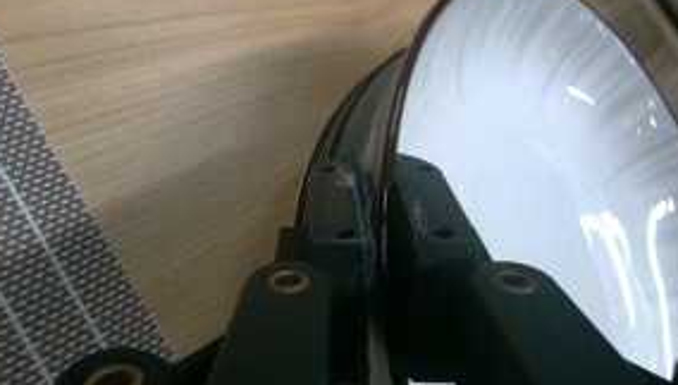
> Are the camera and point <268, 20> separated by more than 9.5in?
no
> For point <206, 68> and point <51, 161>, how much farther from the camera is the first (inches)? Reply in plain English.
With point <51, 161> set to zero depth, point <206, 68> sits at 1.4in.
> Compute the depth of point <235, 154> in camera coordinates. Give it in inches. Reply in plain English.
Seen from the camera, point <235, 154> lies at a depth of 6.1in.
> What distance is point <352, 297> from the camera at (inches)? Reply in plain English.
Seen from the camera, point <352, 297> lies at a depth of 3.2in.
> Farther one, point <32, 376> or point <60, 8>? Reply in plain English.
Comparing point <60, 8> and point <32, 376>, the more distant object is point <60, 8>.
